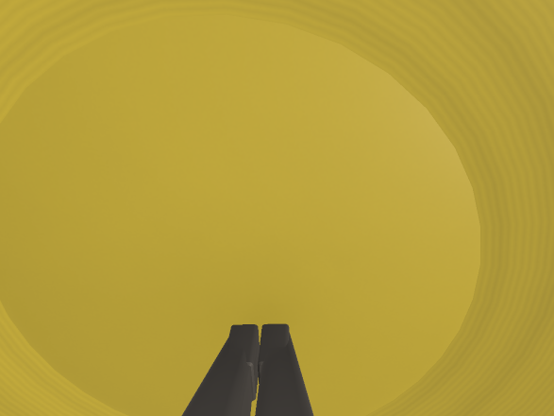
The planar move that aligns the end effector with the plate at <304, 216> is 1.2 centimeters right and 3.4 centimeters up.
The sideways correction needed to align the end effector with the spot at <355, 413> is 3.0 centimeters right.
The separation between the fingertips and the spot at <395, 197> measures 5.3 centimeters.
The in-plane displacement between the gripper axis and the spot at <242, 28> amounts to 0.1 centimeters left and 7.6 centimeters up.
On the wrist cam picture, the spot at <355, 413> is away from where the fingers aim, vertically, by 4.2 centimeters down.
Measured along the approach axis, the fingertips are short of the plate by 0.7 centimeters.
